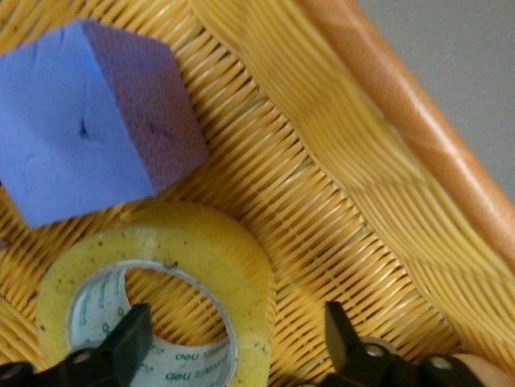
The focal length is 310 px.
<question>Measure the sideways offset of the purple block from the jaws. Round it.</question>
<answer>Left by 5 cm.</answer>
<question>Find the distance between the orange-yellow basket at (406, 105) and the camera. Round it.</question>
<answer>9 cm.</answer>
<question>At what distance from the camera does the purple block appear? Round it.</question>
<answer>10 cm.</answer>
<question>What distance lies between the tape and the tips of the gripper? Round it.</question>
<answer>5 cm.</answer>
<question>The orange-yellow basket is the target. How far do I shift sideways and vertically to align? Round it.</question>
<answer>Right by 5 cm, up by 9 cm.</answer>
